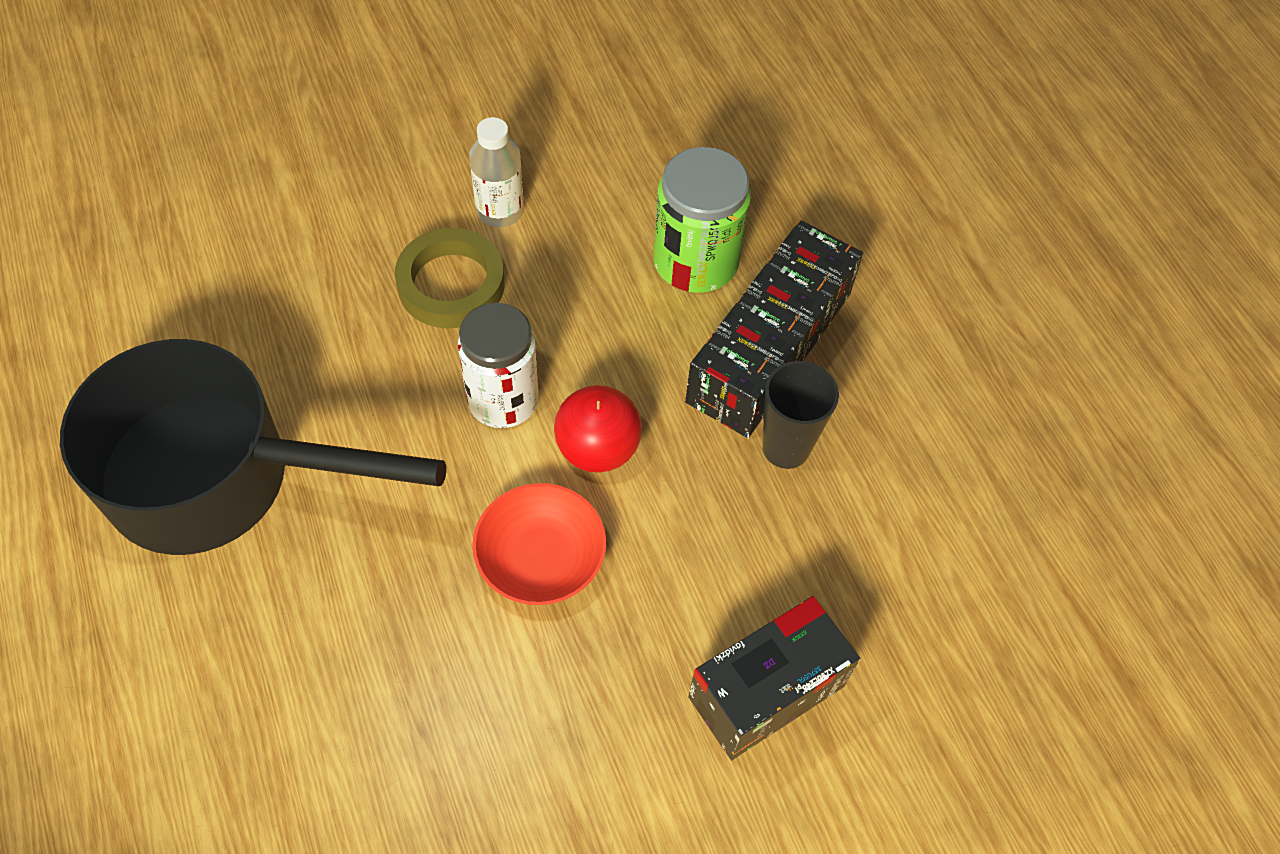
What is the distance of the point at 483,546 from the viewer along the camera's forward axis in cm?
108.3

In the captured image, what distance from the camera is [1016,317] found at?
1.252 m

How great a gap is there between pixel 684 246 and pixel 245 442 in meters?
0.455

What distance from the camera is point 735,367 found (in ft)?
3.686

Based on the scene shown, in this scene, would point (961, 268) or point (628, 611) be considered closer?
point (628, 611)

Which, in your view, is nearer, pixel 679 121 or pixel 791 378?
pixel 791 378

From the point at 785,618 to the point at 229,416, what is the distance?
0.556 m

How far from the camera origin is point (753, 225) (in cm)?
129.9

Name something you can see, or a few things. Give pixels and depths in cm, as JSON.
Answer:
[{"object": "bottle", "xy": [496, 175], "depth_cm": 121.6}, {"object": "cup", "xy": [800, 402], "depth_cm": 113.7}]

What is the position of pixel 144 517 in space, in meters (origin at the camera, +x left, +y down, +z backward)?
(0.412, 0.075, -1.017)

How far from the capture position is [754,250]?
50.50 inches

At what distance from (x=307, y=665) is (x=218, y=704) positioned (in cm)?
7.7

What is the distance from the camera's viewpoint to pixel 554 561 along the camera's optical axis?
109.4 centimetres

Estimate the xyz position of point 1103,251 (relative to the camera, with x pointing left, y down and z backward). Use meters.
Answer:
(-0.492, -0.186, -1.299)

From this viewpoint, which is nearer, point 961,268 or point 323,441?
point 323,441

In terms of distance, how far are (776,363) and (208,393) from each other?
0.536m

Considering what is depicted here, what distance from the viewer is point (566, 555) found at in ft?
3.602

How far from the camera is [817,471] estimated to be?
115.4cm
